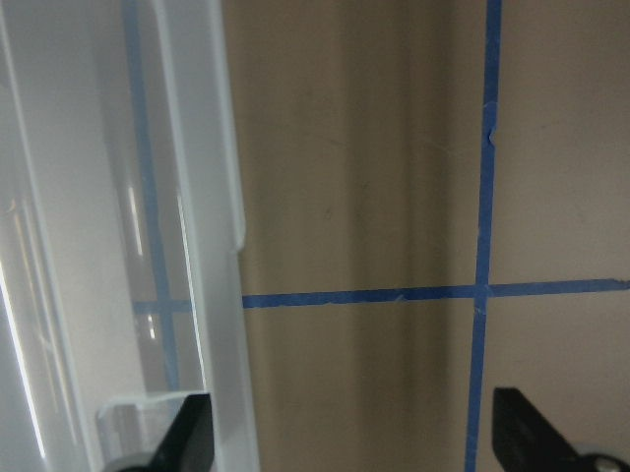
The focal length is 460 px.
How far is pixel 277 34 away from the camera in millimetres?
298

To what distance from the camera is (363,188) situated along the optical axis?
0.33 metres

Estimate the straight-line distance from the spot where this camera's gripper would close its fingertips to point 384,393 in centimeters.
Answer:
22.0

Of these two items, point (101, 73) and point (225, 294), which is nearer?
point (101, 73)

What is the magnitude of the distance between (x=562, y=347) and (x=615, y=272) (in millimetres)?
70

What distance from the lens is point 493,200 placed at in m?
0.33

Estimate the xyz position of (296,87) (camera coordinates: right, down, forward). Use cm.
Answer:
(-1.4, -10.0, 30.7)

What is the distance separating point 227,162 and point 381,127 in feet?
0.36

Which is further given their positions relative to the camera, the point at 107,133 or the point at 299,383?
the point at 299,383

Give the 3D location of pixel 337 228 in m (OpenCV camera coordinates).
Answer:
(0.014, -0.005, 0.331)

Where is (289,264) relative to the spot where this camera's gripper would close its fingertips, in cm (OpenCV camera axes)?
(-3.2, -3.7, 17.5)

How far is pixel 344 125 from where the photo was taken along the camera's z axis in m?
0.31

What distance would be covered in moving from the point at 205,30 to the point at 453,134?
0.18m

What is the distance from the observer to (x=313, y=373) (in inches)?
14.07

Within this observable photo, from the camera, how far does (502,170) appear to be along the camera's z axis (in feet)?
1.07

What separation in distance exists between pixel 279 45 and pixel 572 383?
1.127 ft

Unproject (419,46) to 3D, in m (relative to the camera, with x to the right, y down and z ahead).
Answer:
(0.068, -0.126, 0.304)

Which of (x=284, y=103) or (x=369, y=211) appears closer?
(x=284, y=103)

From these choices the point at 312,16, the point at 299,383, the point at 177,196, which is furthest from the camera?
the point at 299,383

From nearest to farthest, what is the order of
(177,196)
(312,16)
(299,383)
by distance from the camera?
(312,16)
(177,196)
(299,383)

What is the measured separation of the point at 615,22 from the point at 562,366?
10.07 inches

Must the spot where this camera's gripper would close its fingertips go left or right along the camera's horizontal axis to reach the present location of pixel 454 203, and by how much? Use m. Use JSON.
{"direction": "right", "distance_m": 0.087}

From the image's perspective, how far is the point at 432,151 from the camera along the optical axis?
321 mm

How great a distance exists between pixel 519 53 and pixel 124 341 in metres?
0.35

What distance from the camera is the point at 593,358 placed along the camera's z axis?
36.5cm

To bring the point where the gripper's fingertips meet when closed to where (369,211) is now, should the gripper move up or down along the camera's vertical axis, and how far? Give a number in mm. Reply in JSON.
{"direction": "up", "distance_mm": 75}

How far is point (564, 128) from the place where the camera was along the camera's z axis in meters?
0.32
